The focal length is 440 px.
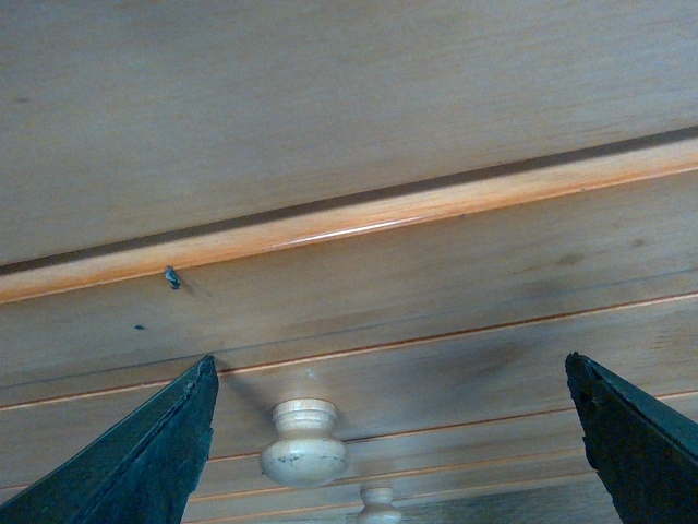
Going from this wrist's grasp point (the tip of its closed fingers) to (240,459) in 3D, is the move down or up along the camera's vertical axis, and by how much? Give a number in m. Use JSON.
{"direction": "down", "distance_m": 0.043}

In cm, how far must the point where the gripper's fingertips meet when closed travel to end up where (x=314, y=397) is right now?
2.7

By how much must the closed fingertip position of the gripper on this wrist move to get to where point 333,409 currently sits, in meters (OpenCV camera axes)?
(-0.012, 0.017, 0.021)

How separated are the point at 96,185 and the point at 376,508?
201 mm

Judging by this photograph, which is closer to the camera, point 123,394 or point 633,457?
point 633,457

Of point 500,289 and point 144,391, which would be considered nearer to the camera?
point 500,289

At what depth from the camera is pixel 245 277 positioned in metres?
0.076

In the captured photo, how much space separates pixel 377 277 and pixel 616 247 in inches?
1.71

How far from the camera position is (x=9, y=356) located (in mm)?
89

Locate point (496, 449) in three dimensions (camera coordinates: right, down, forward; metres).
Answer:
(0.057, 0.071, 0.168)

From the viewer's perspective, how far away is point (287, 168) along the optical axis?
0.063 m

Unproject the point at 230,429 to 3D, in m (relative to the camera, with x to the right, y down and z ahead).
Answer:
(-0.035, 0.048, 0.128)

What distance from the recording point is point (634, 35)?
53 millimetres

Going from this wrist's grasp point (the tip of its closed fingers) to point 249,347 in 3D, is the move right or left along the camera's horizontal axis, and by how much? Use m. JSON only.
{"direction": "left", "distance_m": 0.030}

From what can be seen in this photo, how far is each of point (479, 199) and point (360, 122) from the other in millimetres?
23

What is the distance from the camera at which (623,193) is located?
0.223 feet

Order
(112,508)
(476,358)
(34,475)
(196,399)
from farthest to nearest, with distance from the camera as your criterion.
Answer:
1. (34,475)
2. (476,358)
3. (196,399)
4. (112,508)

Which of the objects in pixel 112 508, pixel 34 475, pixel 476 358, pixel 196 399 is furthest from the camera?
pixel 34 475

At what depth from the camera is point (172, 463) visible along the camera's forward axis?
0.077 m

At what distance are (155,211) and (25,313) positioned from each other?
0.037 metres

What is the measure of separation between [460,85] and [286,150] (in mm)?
25

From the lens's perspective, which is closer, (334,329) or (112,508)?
(112,508)

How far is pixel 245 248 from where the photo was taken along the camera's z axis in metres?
0.072

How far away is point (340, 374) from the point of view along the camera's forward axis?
108 mm

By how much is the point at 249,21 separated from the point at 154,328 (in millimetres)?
61

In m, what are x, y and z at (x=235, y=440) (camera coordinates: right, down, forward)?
(-0.036, 0.054, 0.135)

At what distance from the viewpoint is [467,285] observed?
8.2 centimetres
